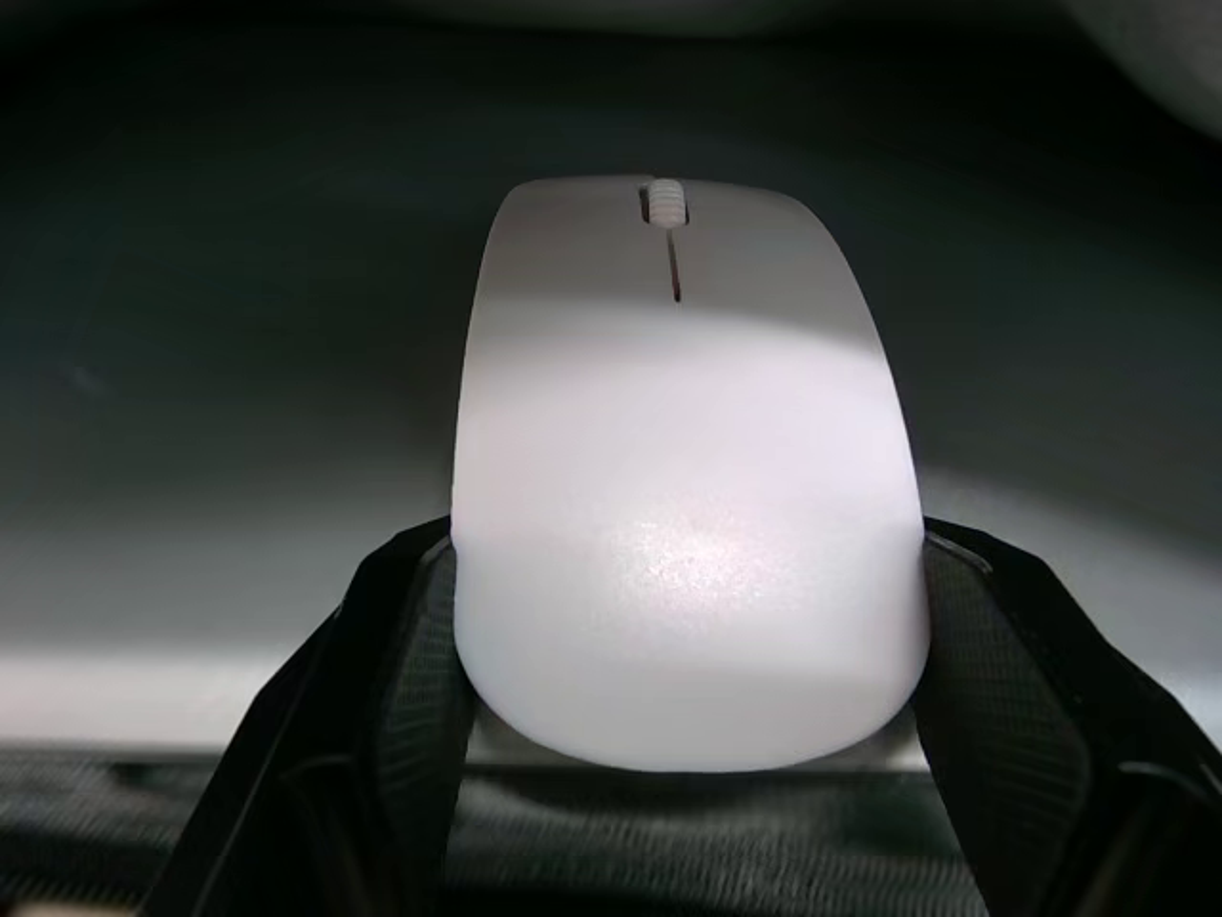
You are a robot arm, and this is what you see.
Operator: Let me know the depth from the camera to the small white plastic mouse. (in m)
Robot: 0.081 meters
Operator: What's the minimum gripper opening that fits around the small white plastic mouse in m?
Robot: 0.053 meters
